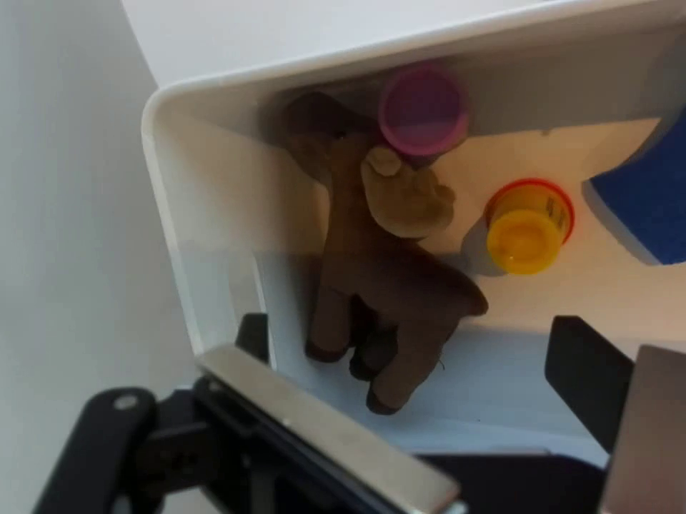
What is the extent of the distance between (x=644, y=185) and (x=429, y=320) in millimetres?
141

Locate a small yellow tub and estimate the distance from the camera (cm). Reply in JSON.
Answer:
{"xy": [527, 239], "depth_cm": 29.1}

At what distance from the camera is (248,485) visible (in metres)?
0.100

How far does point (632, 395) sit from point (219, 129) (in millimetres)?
237

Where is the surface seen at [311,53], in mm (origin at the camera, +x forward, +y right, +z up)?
(360, -22, 140)

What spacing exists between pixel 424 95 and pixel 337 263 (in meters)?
0.118

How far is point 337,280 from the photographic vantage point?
13.71 inches

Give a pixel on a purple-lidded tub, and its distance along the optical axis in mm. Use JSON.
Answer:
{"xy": [424, 110], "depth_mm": 288}

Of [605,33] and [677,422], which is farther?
[605,33]

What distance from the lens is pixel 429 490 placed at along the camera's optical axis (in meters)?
0.074

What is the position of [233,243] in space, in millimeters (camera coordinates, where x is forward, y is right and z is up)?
(305, -65, 8)

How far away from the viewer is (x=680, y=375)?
0.116 metres

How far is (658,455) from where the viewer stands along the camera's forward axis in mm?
89

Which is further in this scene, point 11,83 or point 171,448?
point 11,83

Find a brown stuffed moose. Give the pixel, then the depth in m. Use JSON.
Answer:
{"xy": [395, 278], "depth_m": 0.337}

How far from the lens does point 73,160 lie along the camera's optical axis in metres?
0.578

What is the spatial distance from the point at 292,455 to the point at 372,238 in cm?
25.4

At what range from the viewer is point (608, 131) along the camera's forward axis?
11.97 inches

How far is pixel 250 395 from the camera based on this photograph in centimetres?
10.3

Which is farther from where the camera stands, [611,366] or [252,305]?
[252,305]
